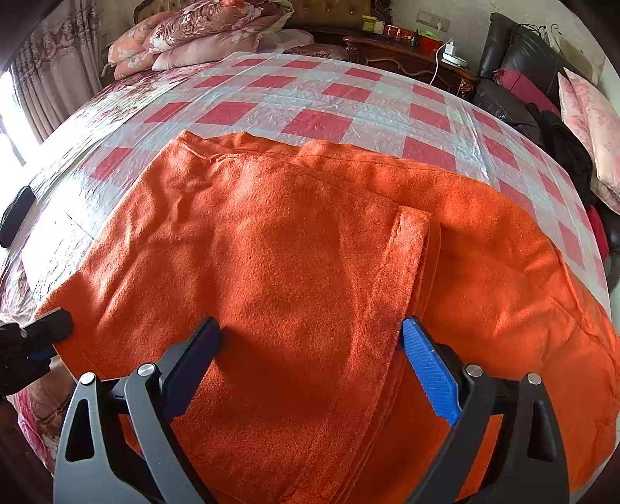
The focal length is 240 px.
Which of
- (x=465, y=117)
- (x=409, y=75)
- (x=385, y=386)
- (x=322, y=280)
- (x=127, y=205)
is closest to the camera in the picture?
(x=385, y=386)

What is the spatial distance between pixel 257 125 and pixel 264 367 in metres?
0.22

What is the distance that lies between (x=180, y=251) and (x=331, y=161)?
0.11 metres

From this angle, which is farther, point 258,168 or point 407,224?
point 258,168

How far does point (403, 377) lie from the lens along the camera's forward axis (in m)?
0.10

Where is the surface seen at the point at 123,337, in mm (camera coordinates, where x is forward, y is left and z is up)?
(100, 107, -46)

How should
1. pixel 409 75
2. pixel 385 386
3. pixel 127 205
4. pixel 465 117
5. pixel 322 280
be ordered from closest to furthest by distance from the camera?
pixel 385 386 < pixel 322 280 < pixel 127 205 < pixel 465 117 < pixel 409 75

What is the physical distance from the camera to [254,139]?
6.90 inches

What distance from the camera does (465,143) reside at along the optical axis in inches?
8.84

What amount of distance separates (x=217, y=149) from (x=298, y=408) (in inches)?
7.23

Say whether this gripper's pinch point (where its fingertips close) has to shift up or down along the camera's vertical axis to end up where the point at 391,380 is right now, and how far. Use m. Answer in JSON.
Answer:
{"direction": "down", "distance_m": 0.023}

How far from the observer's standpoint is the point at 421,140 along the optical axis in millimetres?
214

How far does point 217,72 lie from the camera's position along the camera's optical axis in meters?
0.33

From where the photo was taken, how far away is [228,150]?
0.539 ft

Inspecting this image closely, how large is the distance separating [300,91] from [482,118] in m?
0.31

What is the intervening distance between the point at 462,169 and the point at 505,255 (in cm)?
11.6

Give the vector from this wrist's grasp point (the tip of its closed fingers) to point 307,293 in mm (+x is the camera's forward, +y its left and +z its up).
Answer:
(-11, 3, 19)

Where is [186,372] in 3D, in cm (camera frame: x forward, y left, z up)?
(7.4, 4.7, -4.3)

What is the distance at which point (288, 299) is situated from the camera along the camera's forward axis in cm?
11.7

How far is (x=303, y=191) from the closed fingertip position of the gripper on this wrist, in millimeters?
78

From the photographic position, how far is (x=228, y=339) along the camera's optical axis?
10.6cm

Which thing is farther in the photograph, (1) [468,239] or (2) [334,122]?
(2) [334,122]

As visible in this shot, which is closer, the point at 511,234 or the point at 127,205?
the point at 511,234

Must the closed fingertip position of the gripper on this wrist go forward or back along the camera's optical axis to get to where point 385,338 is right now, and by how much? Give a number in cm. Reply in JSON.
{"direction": "back", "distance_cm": 2.3}

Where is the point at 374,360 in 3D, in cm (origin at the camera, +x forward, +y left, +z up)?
(10.3, -3.0, -4.9)

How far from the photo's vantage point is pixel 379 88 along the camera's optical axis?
0.929 feet

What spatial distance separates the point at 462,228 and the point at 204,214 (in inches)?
6.45
